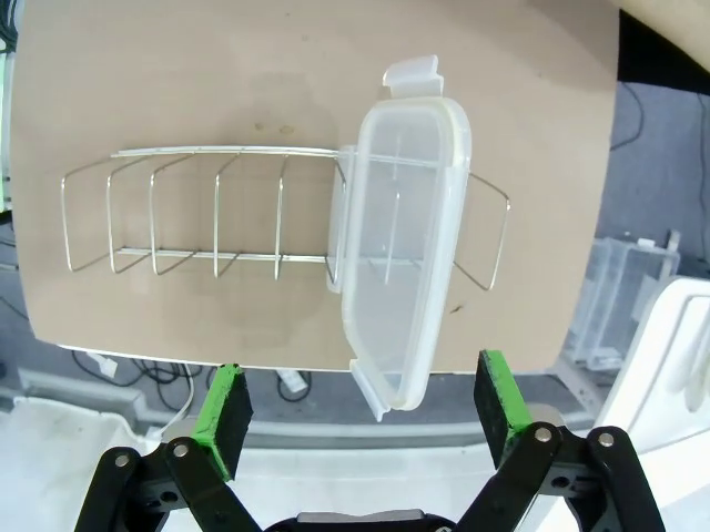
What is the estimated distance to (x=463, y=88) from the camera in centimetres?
30.9

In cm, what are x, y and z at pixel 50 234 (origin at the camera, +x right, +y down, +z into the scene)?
(-29.4, -3.9, 31.2)

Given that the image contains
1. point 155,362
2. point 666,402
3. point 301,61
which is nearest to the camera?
point 301,61

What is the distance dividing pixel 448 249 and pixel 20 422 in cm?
178.3

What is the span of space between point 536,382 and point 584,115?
4.918 ft

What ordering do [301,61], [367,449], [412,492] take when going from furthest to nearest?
[367,449], [412,492], [301,61]

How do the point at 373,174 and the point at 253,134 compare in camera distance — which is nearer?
the point at 373,174

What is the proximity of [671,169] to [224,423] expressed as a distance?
189.7cm

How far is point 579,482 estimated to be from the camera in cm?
8.5

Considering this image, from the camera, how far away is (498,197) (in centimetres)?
34.7

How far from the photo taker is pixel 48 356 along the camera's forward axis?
1295 mm

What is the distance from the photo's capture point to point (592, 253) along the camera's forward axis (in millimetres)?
1268

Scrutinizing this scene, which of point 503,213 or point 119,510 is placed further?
point 503,213

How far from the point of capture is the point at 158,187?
312mm

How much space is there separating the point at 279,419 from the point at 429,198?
4.772 ft

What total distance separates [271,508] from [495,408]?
1.47m

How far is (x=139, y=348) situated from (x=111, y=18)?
315mm

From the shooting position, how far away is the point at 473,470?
160.9cm

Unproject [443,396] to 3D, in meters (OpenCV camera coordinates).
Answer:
(0.359, 0.492, 1.565)

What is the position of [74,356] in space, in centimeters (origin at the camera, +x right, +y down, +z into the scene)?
(-110.4, 32.2, 130.7)

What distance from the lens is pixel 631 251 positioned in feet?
4.41

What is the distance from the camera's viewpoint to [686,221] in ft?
4.57

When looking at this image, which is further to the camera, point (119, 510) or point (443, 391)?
point (443, 391)
